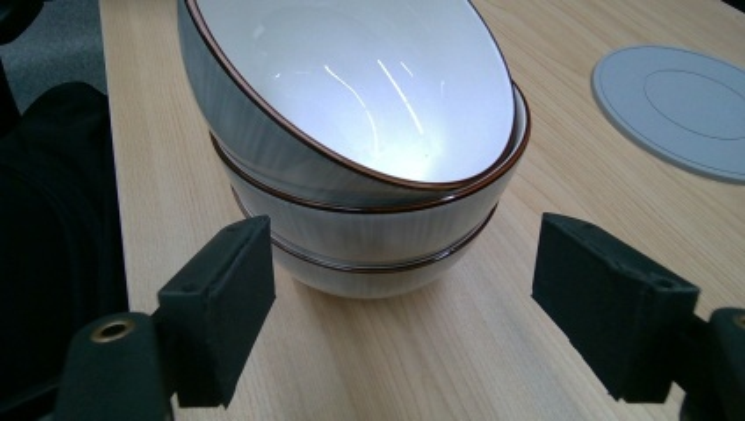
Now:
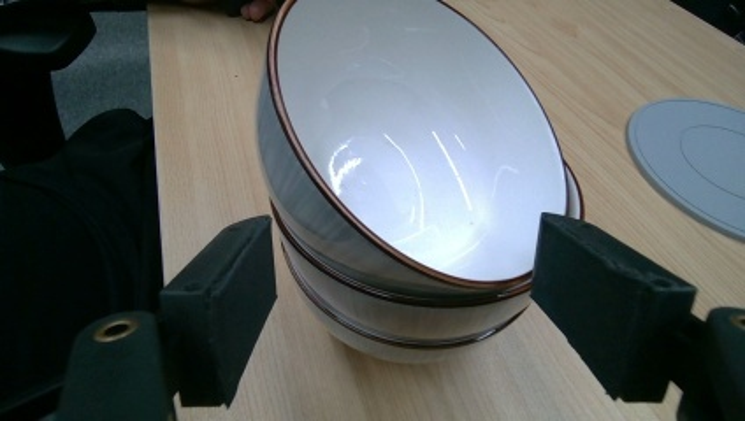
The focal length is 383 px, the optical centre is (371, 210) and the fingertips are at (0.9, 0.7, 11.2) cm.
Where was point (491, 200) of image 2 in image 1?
[442, 126]
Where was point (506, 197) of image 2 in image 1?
[458, 122]
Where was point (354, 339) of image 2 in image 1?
[319, 276]
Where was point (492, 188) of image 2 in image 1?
[444, 114]
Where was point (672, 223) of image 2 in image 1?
[636, 163]
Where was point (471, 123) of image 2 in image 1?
[420, 51]
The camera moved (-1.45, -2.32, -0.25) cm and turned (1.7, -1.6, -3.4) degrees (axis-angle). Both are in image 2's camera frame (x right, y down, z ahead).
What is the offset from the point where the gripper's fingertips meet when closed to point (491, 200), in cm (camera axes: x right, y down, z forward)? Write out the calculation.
Match in image 1: (442, 126)
Lens distortion: small
Corrected for the turn = (442, 126) rotated by (-1.7, 1.6, 3.4) degrees = (457, 142)
Parallax in y = 142 − 200 = -58 px
Pixels from centre = 142 − 210 = -68 px
Depth = (focal length × move down − pixels from centre × move ahead) ÷ parallax = (383 × (-2.32) − (-68) × (-0.25)) ÷ (-58) = (-888.56 − 17) ÷ (-58) = -905.56 ÷ (-58) = 15.6 cm
Right of the camera = (x − centre x) × depth ÷ focal length = (491 − 371) × 15.6 ÷ 383 = 4.9 cm
Down from the camera = (y − centre y) × depth ÷ focal length = (200 − 210) × 15.6 ÷ 383 = -0.4 cm
Offset = (right, down, depth) − fingertips = (4.9, -0.4, 15.6) − (0.9, 0.7, 11.2) = (4.0, -1.1, 4.4) cm
Is that point where the fingertips would close? no
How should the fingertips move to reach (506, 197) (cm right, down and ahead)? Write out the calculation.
Match in image 1: (458, 122)
Lens distortion: small
Corrected for the turn = (458, 122) rotated by (-1.7, 1.6, 3.4) degrees = (473, 139)
Parallax in y = 139 − 197 = -58 px
Pixels from centre = 139 − 210 = -71 px
Depth = (focal length × move down − pixels from centre × move ahead) ÷ parallax = (383 × (-2.32) − (-71) × (-0.25)) ÷ (-58) = (-888.56 − 17.75) ÷ (-58) = -906.31 ÷ (-58) = 15.6 cm
Right of the camera = (x − centre x) × depth ÷ focal length = (506 − 371) × 15.6 ÷ 383 = 5.5 cm
Down from the camera = (y − centre y) × depth ÷ focal length = (197 − 210) × 15.6 ÷ 383 = -0.5 cm
Offset = (right, down, depth) − fingertips = (5.5, -0.5, 15.6) − (0.9, 0.7, 11.2) = (4.6, -1.2, 4.4) cm
Is that point where the fingertips would close? no
